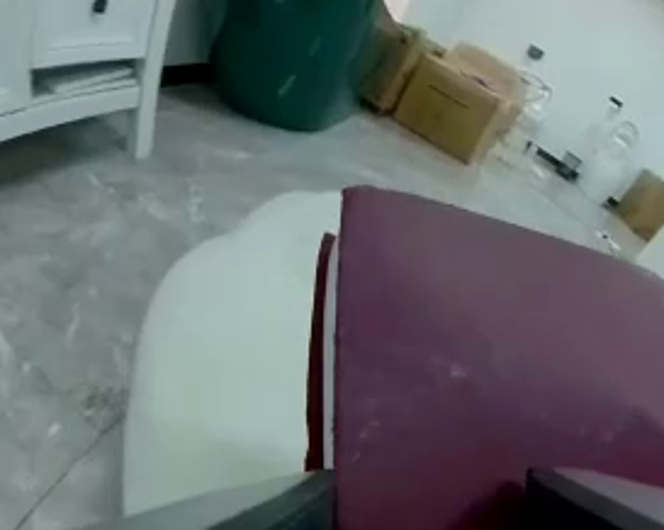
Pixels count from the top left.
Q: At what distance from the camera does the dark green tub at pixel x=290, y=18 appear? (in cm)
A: 105.0
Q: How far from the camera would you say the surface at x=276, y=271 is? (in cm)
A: 45.9
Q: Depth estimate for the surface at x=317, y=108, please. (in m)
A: 1.370
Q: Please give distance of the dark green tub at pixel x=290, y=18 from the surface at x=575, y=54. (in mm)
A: 3528
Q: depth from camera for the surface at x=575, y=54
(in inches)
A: 118.7
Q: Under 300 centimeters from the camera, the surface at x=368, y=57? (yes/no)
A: yes
